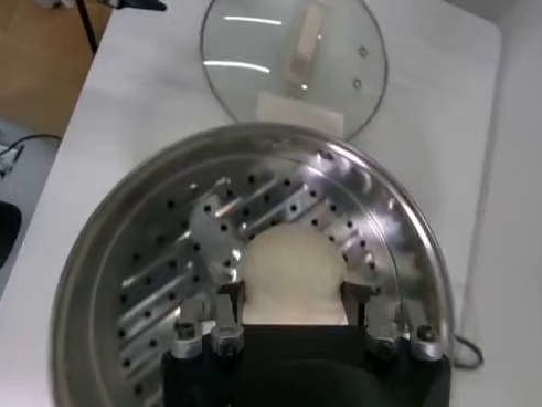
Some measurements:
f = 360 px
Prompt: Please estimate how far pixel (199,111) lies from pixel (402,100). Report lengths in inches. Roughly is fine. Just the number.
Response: 12

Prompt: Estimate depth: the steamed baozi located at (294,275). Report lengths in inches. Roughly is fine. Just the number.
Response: 9

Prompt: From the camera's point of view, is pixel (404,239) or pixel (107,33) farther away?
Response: pixel (107,33)

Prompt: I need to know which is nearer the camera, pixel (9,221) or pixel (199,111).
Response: pixel (199,111)

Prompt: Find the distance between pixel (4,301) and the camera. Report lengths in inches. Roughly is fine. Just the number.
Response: 17

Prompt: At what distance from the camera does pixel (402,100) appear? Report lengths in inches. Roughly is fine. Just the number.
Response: 22

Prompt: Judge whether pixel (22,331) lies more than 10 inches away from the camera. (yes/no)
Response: Yes

